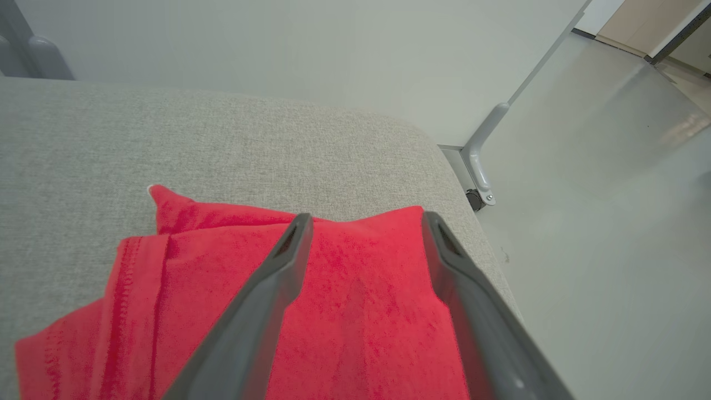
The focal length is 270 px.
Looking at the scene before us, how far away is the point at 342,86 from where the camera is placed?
0.608 m

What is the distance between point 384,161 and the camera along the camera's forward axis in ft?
0.934

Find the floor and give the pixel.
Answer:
(600,223)

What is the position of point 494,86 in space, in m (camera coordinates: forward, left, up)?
(0.680, -0.350, 0.278)

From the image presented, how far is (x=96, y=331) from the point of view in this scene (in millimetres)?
111

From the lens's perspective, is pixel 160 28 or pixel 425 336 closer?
pixel 425 336

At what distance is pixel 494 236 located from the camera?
0.724 meters

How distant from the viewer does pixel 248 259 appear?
0.492 feet

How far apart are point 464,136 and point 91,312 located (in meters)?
0.857

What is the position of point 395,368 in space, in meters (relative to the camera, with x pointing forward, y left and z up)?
(0.143, -0.022, -0.090)

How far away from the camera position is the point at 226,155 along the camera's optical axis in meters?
0.228

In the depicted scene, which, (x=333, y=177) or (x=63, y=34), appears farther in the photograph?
(x=63, y=34)

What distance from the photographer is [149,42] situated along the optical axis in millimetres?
466

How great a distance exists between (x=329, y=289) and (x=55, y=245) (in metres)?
0.163

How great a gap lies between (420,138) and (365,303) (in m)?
0.245

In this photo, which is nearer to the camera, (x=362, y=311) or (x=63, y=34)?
(x=362, y=311)

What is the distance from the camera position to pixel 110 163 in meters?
0.194

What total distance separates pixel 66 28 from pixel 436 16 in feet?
2.121
